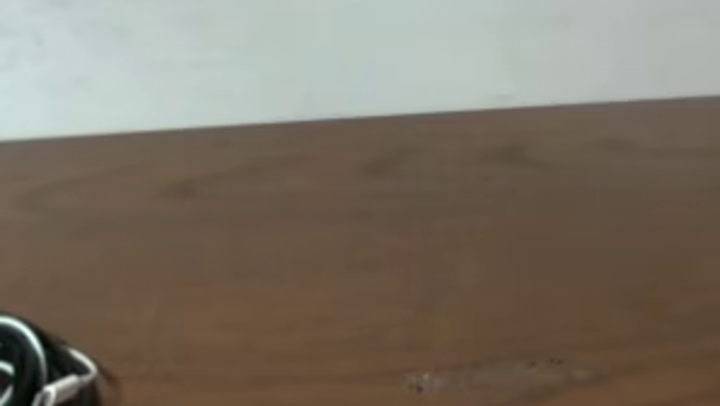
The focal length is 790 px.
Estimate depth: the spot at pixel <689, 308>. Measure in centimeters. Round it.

approximately 38 centimeters

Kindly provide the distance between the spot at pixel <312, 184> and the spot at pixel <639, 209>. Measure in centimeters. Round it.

approximately 20 centimeters

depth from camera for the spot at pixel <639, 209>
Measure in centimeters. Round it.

approximately 47 centimeters

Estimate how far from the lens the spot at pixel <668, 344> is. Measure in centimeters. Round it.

approximately 36 centimeters

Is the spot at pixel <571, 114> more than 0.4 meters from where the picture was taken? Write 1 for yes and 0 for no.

1

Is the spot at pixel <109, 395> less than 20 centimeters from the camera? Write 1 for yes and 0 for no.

0

